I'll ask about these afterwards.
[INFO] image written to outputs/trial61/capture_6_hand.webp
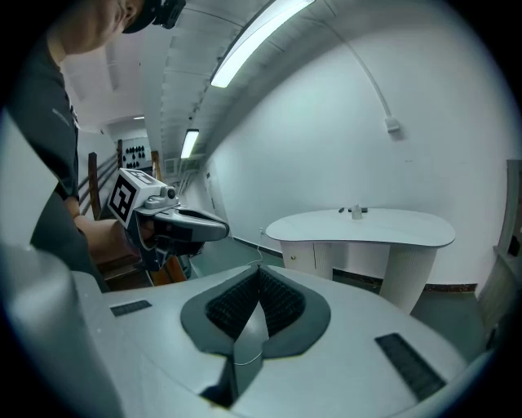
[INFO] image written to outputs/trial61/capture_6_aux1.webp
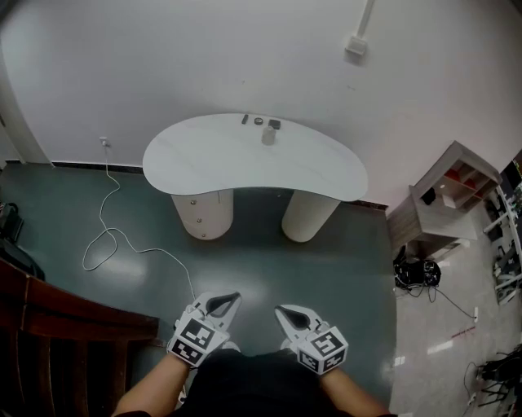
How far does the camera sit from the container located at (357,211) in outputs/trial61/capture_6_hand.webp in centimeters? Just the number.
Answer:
68.0
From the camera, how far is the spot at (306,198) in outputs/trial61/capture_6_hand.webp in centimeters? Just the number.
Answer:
123.4
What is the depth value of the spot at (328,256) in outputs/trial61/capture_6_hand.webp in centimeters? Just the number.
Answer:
76.3
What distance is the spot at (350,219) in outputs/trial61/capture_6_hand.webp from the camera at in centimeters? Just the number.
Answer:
71.8
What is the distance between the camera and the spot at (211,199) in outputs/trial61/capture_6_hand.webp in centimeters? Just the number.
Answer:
345.2
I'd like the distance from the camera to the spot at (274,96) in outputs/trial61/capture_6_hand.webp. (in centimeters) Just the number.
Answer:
110.7
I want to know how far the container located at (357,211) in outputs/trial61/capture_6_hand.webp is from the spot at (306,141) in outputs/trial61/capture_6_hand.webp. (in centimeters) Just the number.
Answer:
78.5
